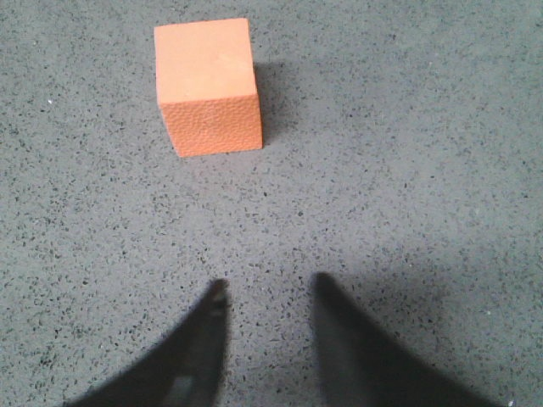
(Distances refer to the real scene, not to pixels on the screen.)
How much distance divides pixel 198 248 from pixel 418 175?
15.5cm

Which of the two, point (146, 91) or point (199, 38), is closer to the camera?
point (199, 38)

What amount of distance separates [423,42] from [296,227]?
0.19 metres

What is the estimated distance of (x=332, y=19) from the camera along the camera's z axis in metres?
0.35

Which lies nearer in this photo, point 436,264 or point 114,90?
point 436,264

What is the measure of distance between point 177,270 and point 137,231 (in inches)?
1.51

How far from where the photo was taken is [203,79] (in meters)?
0.25

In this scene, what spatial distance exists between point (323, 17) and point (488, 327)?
264 mm

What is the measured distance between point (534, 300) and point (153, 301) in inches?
8.73

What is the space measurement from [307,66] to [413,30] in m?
0.10

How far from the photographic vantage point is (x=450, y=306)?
244mm

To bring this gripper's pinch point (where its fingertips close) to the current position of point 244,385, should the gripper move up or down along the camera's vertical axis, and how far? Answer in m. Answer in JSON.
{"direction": "down", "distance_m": 0.071}

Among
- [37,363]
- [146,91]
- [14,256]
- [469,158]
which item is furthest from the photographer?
[146,91]

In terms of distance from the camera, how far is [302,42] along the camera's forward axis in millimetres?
342

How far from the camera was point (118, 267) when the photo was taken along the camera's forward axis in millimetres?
256

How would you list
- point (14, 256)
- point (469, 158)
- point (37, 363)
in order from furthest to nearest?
1. point (469, 158)
2. point (14, 256)
3. point (37, 363)

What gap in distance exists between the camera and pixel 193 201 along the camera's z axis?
27.6 cm

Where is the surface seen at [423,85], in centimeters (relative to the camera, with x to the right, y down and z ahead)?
(11.8, -8.2, 32.0)

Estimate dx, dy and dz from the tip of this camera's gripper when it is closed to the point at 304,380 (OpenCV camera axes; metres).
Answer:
(0.016, 0.069, 0.110)

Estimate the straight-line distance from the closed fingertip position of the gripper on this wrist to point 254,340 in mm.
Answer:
131

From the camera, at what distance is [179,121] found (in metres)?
0.26

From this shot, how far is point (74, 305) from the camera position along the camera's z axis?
245 mm

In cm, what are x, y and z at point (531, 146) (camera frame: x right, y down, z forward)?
(18.3, -3.3, 29.3)

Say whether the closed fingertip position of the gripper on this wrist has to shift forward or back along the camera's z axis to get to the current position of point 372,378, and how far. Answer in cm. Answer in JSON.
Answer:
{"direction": "back", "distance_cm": 4.9}

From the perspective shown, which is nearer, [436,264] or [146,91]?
[436,264]

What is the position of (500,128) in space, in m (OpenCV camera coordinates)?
(0.165, -0.046, 0.300)

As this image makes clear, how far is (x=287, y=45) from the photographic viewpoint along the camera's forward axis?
34.0 cm
